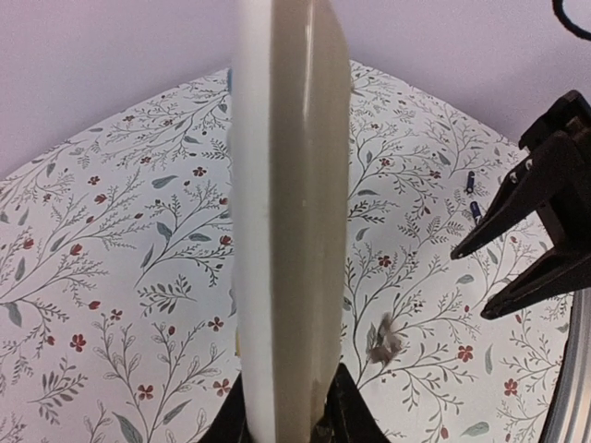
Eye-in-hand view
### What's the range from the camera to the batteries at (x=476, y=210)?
36 cm

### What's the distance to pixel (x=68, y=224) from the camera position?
30 cm

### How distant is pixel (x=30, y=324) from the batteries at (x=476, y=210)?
52 cm

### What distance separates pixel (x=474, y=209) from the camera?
36 cm

